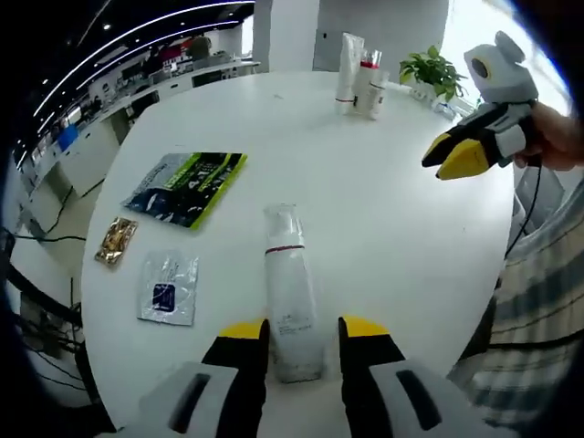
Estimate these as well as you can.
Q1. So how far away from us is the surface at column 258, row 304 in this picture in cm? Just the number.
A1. 12.5

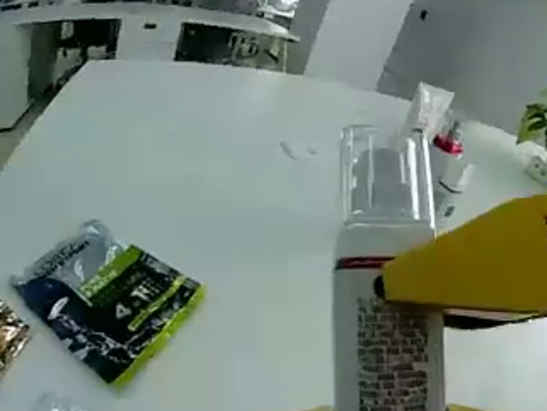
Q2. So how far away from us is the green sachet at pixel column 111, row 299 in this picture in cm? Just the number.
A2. 26.4

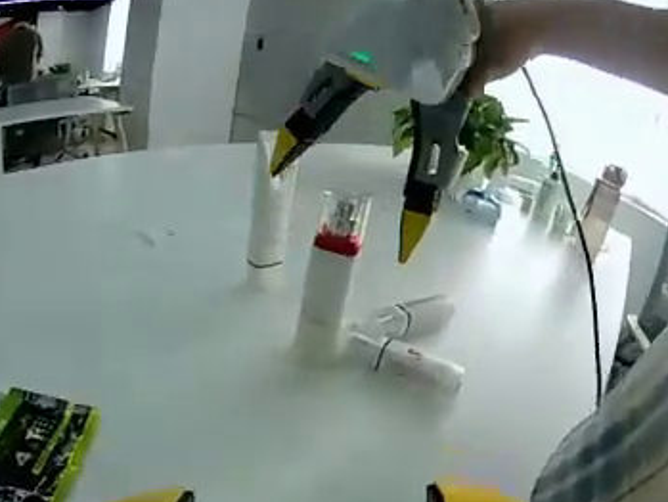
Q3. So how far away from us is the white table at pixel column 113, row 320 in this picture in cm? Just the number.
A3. 36.2

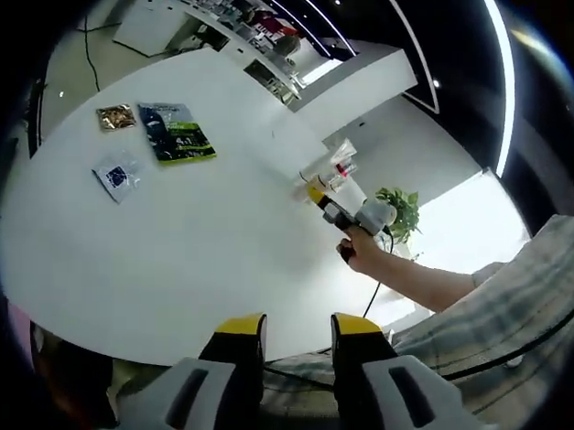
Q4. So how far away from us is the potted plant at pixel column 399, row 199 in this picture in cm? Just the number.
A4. 104.2

